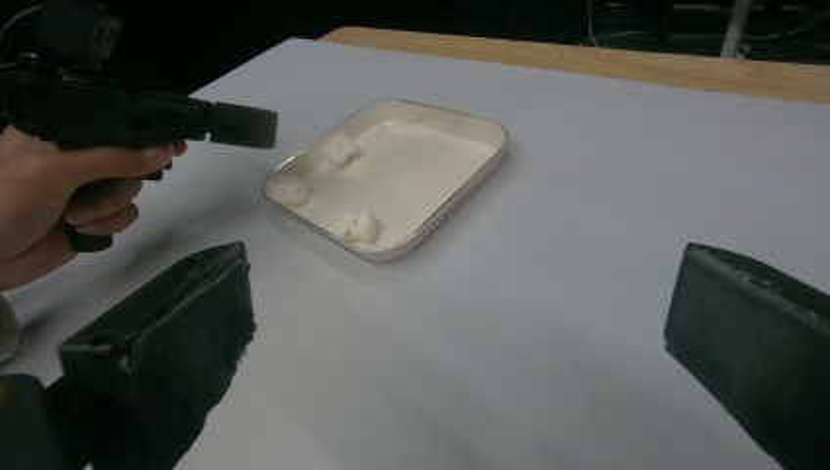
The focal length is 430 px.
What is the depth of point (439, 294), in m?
0.240
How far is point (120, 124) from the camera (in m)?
0.234
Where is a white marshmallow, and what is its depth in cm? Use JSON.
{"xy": [359, 222], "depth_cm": 27.6}
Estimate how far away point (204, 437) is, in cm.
21.0
